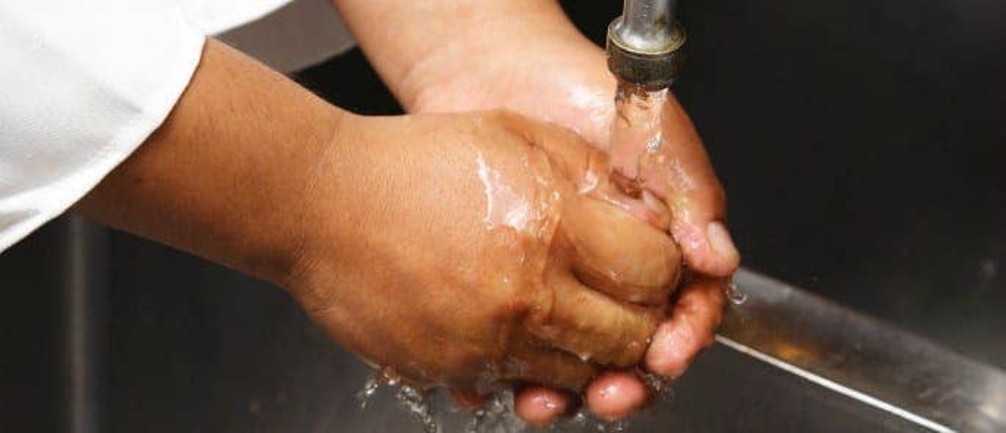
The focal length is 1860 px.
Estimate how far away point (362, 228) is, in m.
0.620
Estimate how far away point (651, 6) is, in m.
0.559
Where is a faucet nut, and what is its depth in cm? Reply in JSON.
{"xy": [645, 59], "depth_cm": 56.6}
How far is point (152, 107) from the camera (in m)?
0.557
